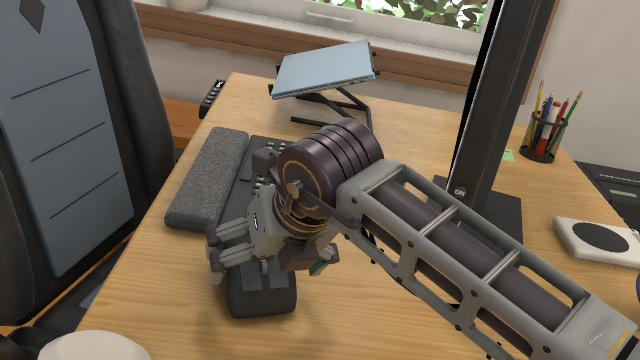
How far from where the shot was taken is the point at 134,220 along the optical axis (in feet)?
4.001

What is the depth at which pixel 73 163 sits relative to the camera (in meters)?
1.035

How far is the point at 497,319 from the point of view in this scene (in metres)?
0.441

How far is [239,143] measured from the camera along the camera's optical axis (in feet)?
3.649

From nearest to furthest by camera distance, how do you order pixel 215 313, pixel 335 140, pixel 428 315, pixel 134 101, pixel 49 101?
pixel 335 140
pixel 215 313
pixel 428 315
pixel 49 101
pixel 134 101

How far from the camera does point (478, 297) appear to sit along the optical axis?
43.3 centimetres

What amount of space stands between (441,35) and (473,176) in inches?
54.94

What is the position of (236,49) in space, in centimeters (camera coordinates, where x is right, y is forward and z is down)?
(-26.5, 191.3, -41.3)

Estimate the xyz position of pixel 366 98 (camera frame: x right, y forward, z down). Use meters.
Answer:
(0.122, 1.581, -0.213)

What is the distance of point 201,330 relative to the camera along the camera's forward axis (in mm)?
693

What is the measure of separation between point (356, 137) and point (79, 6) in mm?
760

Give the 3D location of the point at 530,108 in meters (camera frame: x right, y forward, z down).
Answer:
(0.693, 1.989, -0.235)

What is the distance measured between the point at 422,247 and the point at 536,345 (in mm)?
103

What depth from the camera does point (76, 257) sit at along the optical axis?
1038 millimetres

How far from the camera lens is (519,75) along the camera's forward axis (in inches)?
36.73

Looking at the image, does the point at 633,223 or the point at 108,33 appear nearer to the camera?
the point at 108,33

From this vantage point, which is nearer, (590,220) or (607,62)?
(590,220)

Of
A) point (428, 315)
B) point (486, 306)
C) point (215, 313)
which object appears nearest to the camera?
point (486, 306)

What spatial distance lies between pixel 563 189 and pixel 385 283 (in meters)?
0.606

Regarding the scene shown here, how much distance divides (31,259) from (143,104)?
14.85 inches

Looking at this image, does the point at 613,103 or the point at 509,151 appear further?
the point at 613,103

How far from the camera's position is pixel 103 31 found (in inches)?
44.54

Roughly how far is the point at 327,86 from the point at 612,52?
1.150 m
